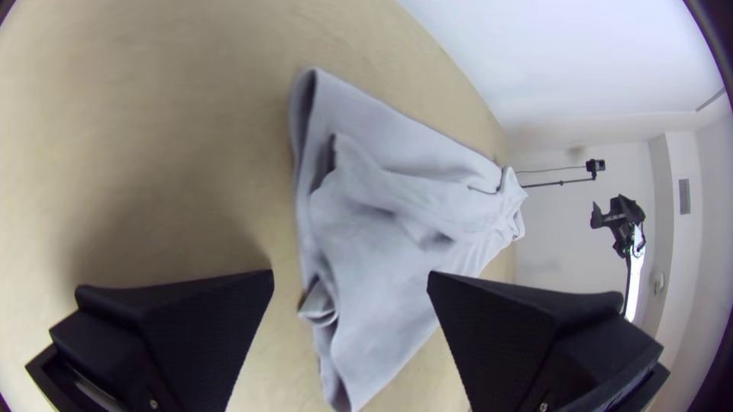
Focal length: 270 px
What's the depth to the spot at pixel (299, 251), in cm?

The spot at pixel (299, 251) sits about 12.6 cm away.

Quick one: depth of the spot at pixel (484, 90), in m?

Roughly 0.618 m from the viewpoint.

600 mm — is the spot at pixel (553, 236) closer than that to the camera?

no

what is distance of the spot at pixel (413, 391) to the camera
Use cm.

21.2 cm from the camera.

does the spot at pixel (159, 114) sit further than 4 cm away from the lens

yes

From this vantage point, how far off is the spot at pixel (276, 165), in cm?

Depth: 11.9 cm.

